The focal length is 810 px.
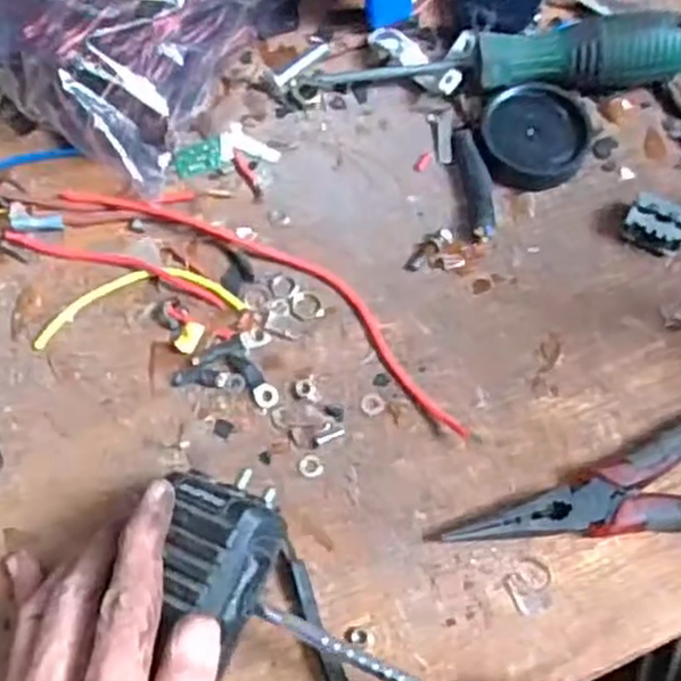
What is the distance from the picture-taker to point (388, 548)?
334 millimetres

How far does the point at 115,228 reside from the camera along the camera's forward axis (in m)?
0.393

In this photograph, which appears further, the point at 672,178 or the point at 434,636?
the point at 672,178

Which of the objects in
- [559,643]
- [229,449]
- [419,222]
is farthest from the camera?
[419,222]

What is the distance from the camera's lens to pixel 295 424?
352mm

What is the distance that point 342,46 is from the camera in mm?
428

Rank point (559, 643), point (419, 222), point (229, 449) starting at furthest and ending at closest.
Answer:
point (419, 222) > point (229, 449) > point (559, 643)

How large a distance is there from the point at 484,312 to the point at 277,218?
0.109m

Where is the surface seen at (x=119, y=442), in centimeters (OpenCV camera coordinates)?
(-9.6, 4.4, 35.3)

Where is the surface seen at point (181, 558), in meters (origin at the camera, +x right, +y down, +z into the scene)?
(-0.056, 0.078, 0.289)

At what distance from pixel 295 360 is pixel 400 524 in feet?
0.283

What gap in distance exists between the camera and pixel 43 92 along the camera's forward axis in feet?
1.220

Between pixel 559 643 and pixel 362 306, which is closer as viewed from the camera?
pixel 559 643

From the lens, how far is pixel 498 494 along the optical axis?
34.1 cm

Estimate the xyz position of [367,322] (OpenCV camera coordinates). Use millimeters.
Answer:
(12, -8, 369)

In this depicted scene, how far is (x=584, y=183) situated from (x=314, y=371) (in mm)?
162

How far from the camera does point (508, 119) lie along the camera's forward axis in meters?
0.401

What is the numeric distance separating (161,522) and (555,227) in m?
0.224

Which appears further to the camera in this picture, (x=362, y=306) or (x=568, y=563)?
(x=362, y=306)

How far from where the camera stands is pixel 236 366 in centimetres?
36.3

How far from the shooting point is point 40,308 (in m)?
0.379

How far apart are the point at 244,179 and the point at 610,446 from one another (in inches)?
8.36

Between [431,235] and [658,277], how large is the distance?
10.8 centimetres
